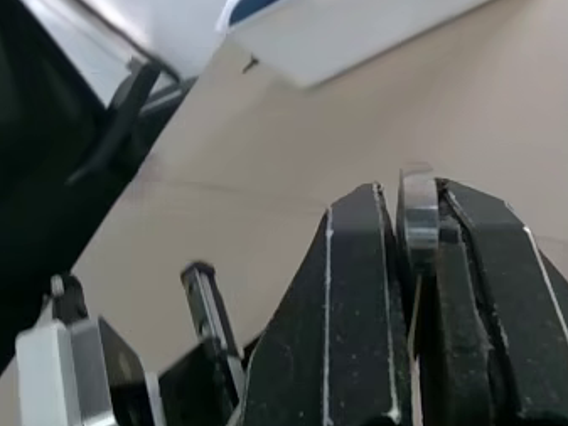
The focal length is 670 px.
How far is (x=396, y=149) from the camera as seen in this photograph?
0.414 m

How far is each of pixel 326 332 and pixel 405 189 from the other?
0.022 metres

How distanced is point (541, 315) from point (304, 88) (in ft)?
1.613

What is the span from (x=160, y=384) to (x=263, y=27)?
0.293 m

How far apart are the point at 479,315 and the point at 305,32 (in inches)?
17.17

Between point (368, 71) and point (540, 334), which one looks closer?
point (540, 334)

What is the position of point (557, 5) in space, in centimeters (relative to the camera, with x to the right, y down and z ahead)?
(16.1, -12.2, 37.3)

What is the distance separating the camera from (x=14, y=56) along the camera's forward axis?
1.025 m

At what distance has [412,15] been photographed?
1.443ft

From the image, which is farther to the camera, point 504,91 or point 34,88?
point 34,88

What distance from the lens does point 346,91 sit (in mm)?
497

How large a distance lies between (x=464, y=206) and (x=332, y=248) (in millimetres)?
18

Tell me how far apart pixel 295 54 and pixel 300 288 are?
44.9cm

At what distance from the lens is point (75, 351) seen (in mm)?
242

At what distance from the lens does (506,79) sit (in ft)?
1.222

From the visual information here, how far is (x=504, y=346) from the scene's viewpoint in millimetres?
62

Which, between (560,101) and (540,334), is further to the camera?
(560,101)

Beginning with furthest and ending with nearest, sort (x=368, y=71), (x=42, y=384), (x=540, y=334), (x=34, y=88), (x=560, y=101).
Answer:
(x=34, y=88) > (x=368, y=71) > (x=560, y=101) > (x=42, y=384) > (x=540, y=334)

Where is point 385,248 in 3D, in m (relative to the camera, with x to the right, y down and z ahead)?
(0.012, 0.004, 0.076)

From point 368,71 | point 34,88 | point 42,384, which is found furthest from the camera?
point 34,88

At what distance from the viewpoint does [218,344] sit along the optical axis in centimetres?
28.0

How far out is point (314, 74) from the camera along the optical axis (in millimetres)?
517

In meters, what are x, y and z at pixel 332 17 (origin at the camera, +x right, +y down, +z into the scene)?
(0.034, -0.138, 0.458)
